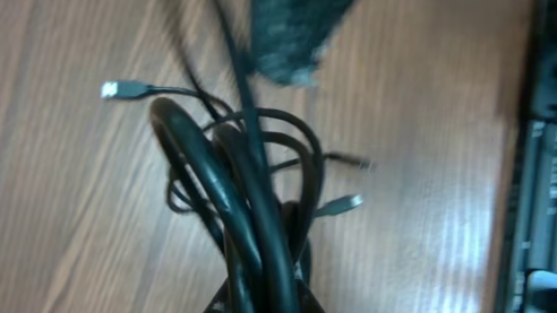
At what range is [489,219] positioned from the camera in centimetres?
32.3

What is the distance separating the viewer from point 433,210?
32.4cm

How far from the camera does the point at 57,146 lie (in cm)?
33.1

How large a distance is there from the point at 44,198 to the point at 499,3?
1.531 ft

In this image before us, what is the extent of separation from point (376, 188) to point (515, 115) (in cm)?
14.9

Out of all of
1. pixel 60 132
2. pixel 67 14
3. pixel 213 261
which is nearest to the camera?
pixel 213 261

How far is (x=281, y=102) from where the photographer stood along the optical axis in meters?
0.342

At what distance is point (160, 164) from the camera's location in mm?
329

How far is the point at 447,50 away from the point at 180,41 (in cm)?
25.5

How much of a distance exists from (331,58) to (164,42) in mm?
159

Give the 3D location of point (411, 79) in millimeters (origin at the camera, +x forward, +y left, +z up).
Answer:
(348, -124, 72)

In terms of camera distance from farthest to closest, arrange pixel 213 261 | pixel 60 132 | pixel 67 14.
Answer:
pixel 67 14 → pixel 60 132 → pixel 213 261

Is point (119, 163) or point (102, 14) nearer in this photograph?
point (119, 163)

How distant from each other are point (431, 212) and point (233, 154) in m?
0.288

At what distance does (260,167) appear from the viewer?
0.263 ft

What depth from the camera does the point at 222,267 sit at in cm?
31.1

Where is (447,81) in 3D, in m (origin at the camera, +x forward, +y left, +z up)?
(0.348, -0.159, 0.070)

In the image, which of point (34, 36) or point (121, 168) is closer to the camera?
point (121, 168)

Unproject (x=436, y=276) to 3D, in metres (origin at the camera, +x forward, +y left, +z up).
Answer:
(0.313, -0.135, -0.103)

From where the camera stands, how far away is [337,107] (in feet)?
1.120

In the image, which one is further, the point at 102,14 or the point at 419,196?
the point at 102,14

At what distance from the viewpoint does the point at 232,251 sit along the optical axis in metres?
0.077

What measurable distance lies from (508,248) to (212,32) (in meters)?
0.327
